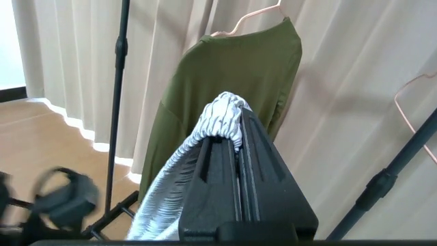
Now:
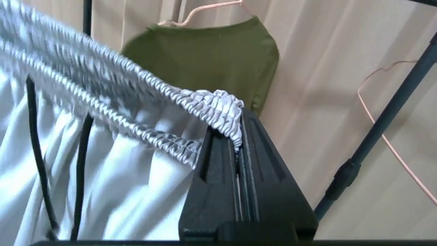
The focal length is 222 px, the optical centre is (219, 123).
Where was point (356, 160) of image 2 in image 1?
[392, 170]
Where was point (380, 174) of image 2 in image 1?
[417, 188]
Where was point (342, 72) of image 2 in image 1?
[377, 77]
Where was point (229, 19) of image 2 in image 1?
[260, 21]
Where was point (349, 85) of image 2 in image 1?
[384, 91]
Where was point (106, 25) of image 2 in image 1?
[139, 27]
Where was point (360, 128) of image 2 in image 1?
[395, 136]
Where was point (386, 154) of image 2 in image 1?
[425, 167]
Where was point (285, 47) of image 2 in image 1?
[317, 50]
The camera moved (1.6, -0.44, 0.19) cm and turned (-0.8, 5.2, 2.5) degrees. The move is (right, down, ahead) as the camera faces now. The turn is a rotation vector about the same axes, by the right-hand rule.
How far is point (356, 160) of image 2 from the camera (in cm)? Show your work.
Match in image 1: (392, 170)
Lens distortion: small
Without the rotation = (392, 170) rotated by (0.8, -5.2, -2.5) degrees = (363, 157)
Shift in x = 363 - 356 = 7 px, too small to triangulate
Depth by eye ≈ 41.2 cm
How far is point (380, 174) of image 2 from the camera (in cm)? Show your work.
Match in image 1: (417, 188)
Lens distortion: small
Without the rotation = (417, 188) rotated by (0.8, -5.2, -2.5) degrees = (385, 173)
Shift in x = 385 - 380 = 5 px, too small to triangulate
Depth by eye ≈ 65.2 cm
